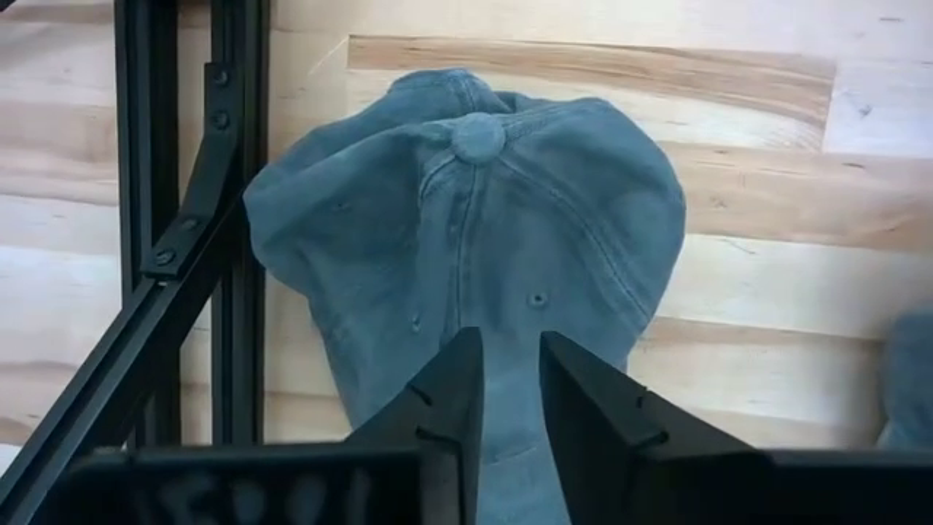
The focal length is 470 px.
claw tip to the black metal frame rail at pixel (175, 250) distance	0.20 metres
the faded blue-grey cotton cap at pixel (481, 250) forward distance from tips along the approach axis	0.09 metres
